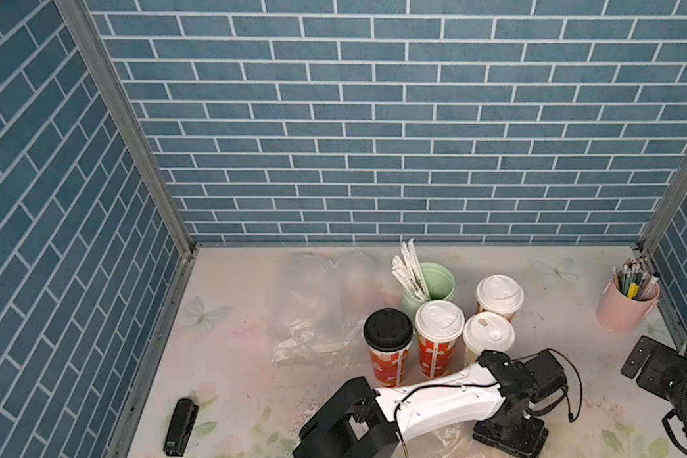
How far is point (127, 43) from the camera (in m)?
0.880
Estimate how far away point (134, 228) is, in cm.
104.5
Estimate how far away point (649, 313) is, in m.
1.011
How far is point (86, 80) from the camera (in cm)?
88.3
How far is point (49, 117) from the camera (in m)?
0.784
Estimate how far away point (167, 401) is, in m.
0.963
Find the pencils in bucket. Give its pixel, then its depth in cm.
(638, 279), 96.5 cm
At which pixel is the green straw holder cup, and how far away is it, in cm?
(439, 278), 100.5 cm
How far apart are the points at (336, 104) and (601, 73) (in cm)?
51.9
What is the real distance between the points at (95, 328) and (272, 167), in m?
0.485
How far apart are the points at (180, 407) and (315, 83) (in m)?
0.675
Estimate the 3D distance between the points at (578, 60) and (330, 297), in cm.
69.3
